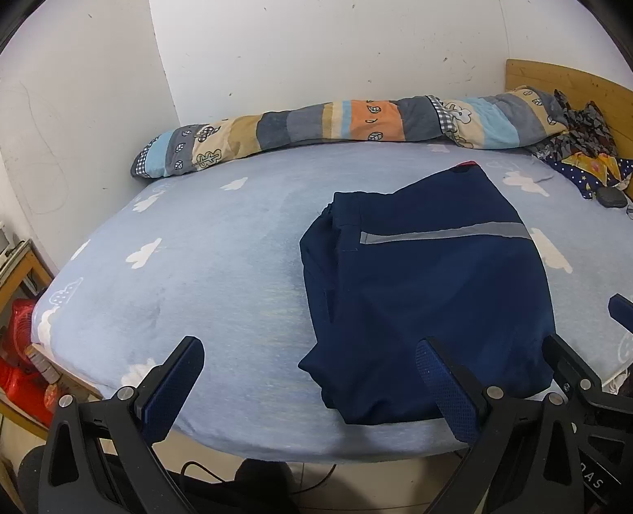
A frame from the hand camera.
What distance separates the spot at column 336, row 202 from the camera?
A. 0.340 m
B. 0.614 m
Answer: A.
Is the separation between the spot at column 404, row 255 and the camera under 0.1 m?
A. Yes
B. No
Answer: B.
